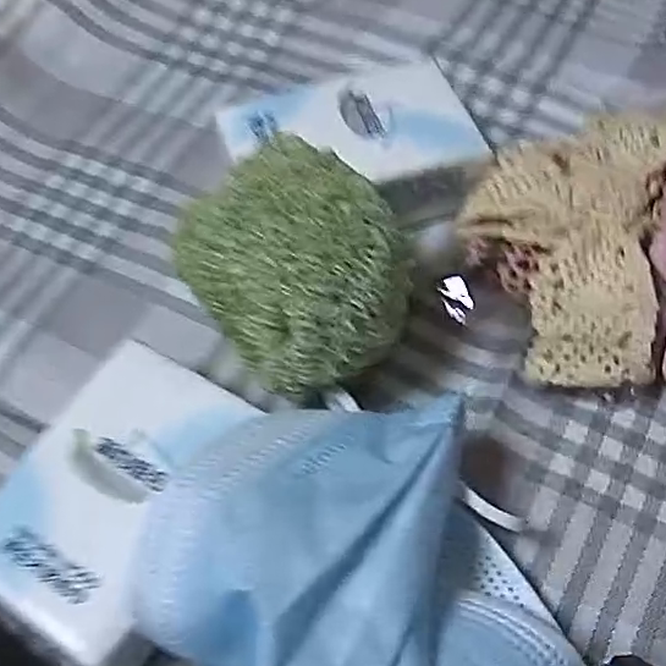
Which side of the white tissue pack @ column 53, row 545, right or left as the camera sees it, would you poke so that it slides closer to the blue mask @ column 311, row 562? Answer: left
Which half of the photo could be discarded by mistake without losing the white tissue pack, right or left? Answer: right
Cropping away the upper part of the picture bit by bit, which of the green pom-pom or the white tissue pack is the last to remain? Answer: the white tissue pack
